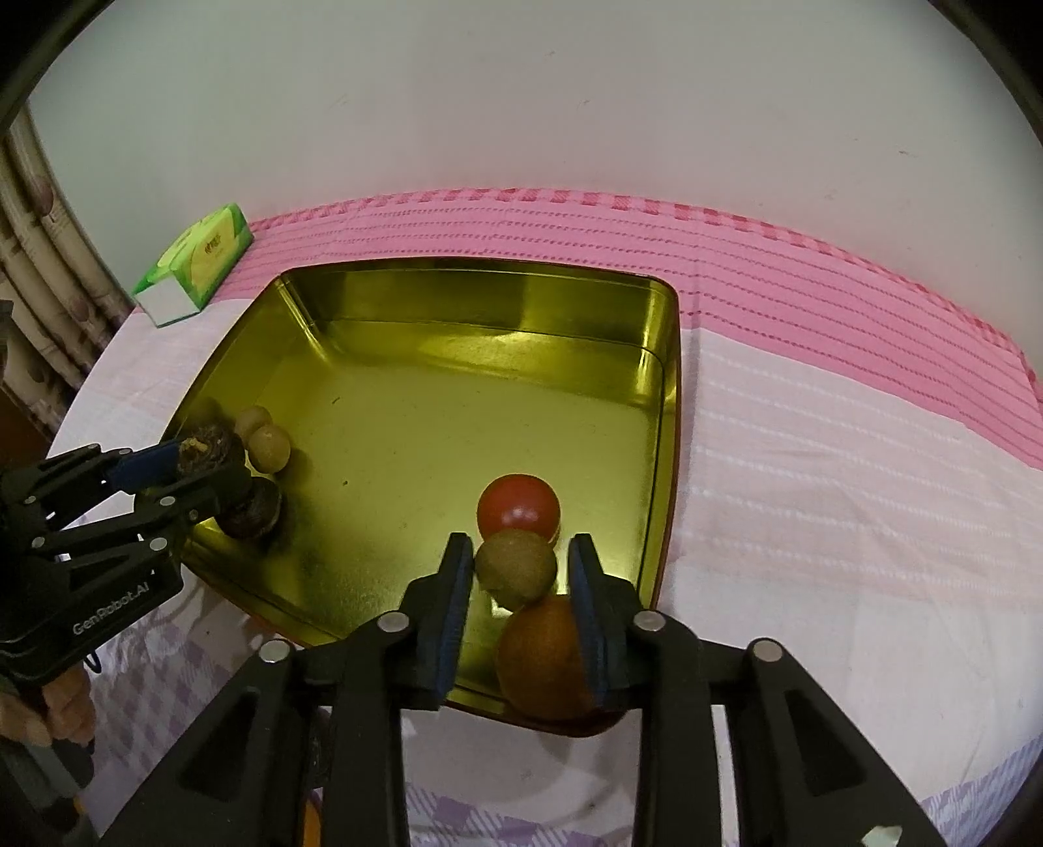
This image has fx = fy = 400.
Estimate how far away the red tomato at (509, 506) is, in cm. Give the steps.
Real size ≈ 3.0 cm
Edge pixels: (478, 506), (560, 508)
Size in pixels = sqrt((560 - 478)^2 + (508 - 506)^2) = 82 px
Distance = focal length * real size / size in pixels = 400 * 3.0 / 82 = 14.6 cm
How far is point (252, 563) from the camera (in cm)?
16.5
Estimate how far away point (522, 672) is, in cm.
9.8
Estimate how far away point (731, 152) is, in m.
0.22
